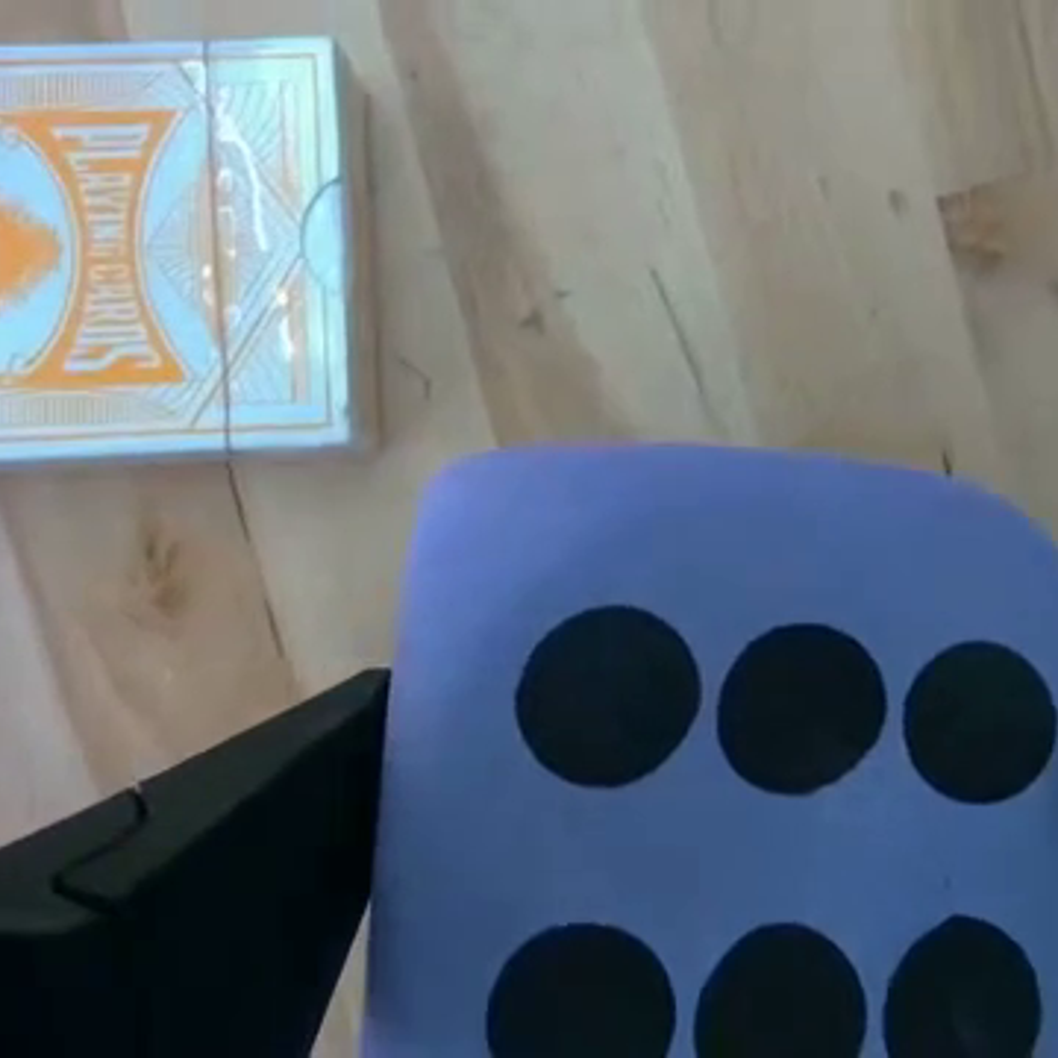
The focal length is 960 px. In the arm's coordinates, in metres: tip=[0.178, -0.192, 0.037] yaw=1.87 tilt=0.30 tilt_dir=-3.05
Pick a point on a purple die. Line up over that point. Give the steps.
Purple die: at (742, 780)
Where the gripper would land: (748, 704)
Error right in the picture ≈ -0.002 m
Error up in the picture ≈ -0.006 m
Picture right, in the arm's axes = (cos(yaw), sin(yaw)) = (cos(1.87), sin(1.87)) = (-0.295, 0.956)
Picture up, in the arm's axes = (-sin(yaw), cos(yaw)) = (-0.956, -0.295)
Move = error right * picture right + error up * picture up = -0.002 * (-0.295, 0.956) + (-0.006) * (-0.956, -0.295) = (0.006, 0.000) m
Goal = tip + move = (0.178, -0.192) + (0.006, 0.000) = (0.184, -0.192) m
Length of the move = sqrt(0.006^2 + 0.000^2) = 0.006 m
Lined up already (within 0.02 m)? 0.006 < 0.02, so yes
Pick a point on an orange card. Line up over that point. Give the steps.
Orange card: at (57, 251)
Where the gripper would land: (748, 704)
Error right in the picture ≈ -0.097 m
Error up in the picture ≈ 0.061 m
Picture right, in the arm's axes = (cos(yaw), sin(yaw)) = (cos(1.87), sin(1.87)) = (-0.295, 0.956)
Picture up, in the arm's axes = (-sin(yaw), cos(yaw)) = (-0.956, -0.295)
Move = error right * picture right + error up * picture up = -0.097 * (-0.295, 0.956) + 0.061 * (-0.956, -0.295) = (-0.030, -0.111) m
Goal = tip + move = (0.178, -0.192) + (-0.030, -0.111) = (0.148, -0.303) m
Length of the move = sqrt((-0.030)^2 + (-0.111)^2) = 0.115 m
Lined up already (within 0.02 m)? 0.115 >= 0.02, so no
